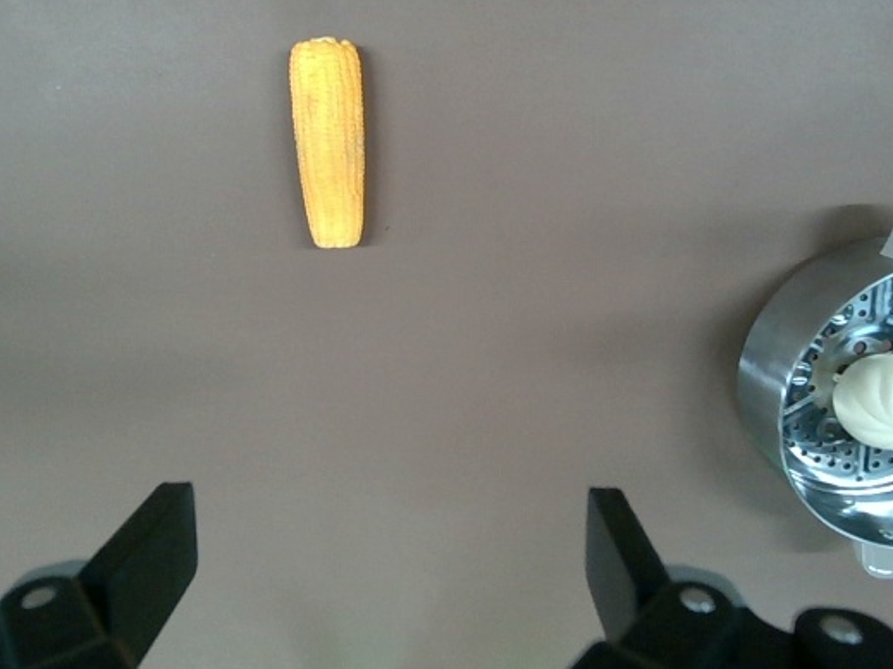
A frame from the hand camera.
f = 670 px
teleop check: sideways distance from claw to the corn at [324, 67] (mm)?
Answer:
69 left
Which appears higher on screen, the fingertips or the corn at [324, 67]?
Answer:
the corn at [324, 67]
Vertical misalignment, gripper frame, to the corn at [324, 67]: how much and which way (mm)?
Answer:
159 up
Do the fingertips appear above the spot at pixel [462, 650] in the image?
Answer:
yes
